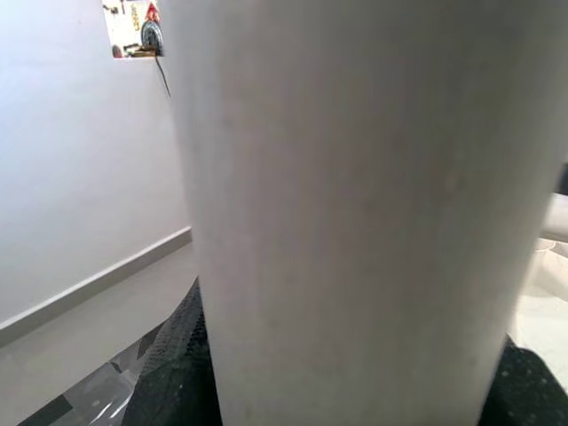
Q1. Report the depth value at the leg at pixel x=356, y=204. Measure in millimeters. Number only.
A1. 46

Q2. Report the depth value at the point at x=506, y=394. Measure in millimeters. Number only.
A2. 61

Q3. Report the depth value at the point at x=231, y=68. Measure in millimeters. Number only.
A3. 43

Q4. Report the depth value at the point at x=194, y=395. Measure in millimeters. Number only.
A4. 58

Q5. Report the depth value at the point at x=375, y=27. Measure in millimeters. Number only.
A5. 38

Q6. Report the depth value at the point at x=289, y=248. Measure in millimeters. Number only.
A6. 50

